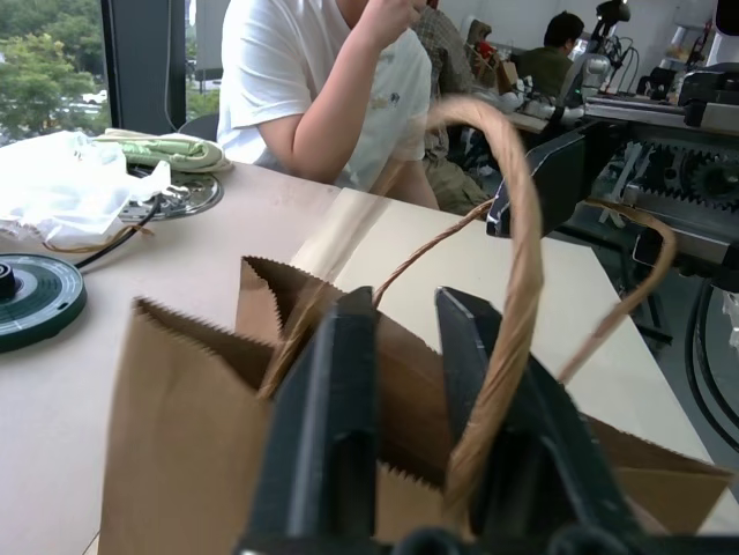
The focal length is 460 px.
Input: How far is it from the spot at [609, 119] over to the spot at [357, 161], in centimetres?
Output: 73.0 centimetres
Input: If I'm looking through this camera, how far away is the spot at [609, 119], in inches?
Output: 6.3 inches
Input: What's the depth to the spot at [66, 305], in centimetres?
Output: 33.9 centimetres
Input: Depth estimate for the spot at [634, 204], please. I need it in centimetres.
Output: 16.8 centimetres
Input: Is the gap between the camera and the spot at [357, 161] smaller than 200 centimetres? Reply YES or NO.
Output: YES
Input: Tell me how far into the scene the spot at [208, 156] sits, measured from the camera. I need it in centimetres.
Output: 62.8 centimetres
